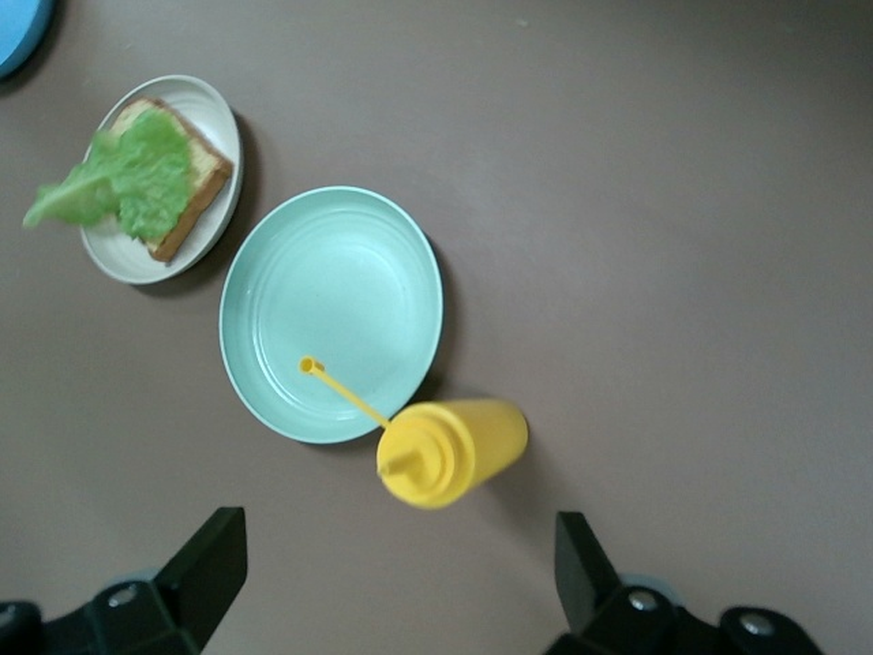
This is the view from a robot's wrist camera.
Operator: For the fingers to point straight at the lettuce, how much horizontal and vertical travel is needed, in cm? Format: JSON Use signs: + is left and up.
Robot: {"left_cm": 26.1, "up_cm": 15.9}
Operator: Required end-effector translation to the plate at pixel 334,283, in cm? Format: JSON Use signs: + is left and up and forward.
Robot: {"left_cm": 7.2, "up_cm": 6.6, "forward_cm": 27.5}
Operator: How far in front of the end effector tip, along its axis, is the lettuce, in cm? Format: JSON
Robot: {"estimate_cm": 32.5}
